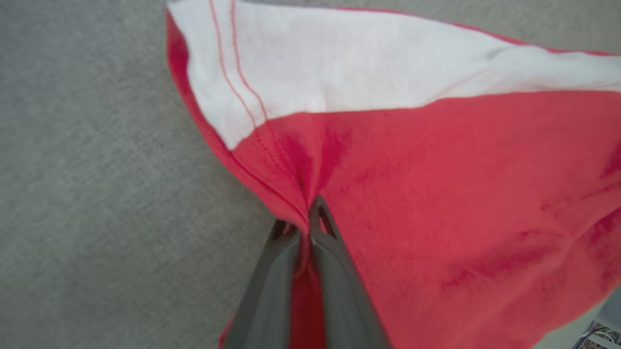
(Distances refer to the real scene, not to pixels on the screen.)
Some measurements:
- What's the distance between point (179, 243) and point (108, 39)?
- distance from point (179, 243) to point (108, 39) is roughly 85 mm
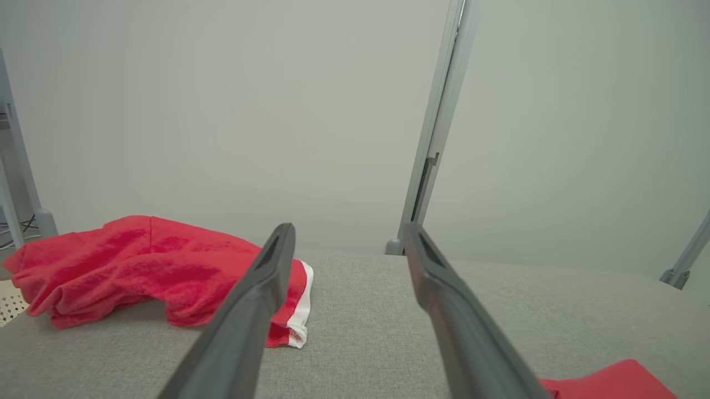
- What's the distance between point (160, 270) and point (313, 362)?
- distance from point (160, 270) to point (313, 362) is roughly 169 mm
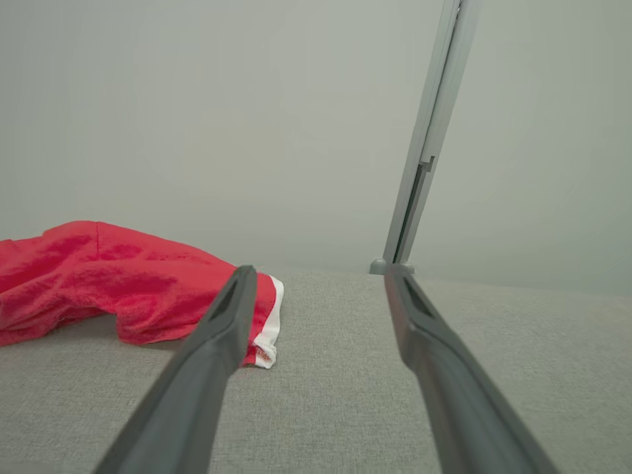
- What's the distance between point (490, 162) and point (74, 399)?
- distance from point (490, 162) to point (74, 399) is roughly 801 mm
